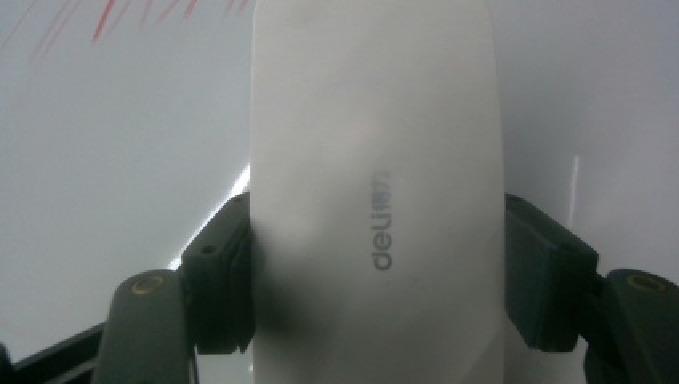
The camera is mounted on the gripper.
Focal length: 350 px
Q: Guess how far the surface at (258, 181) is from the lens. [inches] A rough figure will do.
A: 3 in
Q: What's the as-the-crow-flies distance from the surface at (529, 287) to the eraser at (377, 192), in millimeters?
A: 40 mm
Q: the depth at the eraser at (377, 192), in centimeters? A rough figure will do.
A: 8 cm
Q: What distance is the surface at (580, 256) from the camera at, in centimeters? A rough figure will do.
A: 7 cm
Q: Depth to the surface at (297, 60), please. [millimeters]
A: 87 mm
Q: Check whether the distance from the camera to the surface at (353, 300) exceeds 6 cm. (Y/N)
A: Y
